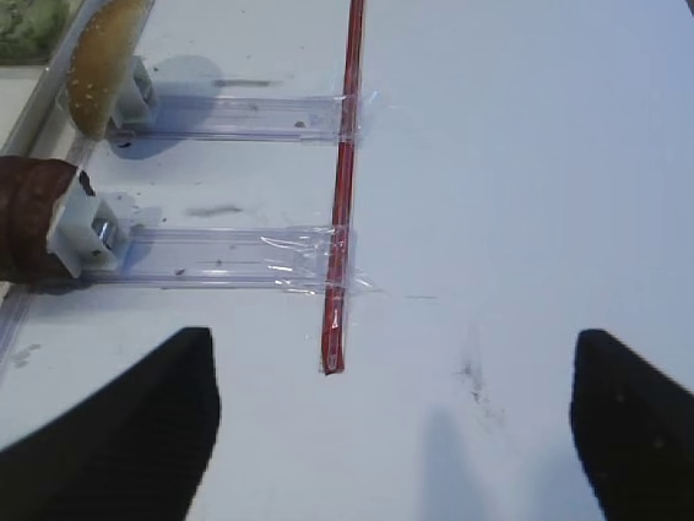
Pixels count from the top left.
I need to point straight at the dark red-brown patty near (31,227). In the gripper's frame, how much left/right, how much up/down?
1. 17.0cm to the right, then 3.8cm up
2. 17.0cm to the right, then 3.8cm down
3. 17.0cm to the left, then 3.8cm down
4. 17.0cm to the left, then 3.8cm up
3
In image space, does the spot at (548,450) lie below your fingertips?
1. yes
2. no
1
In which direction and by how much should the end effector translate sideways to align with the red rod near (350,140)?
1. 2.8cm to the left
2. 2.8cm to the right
1
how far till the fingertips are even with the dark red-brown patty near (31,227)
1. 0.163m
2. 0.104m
1
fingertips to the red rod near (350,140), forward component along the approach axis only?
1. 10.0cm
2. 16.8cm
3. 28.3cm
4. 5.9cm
3
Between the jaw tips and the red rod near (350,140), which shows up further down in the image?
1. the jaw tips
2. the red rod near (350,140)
1
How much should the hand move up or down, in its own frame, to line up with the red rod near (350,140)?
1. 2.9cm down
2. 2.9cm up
1
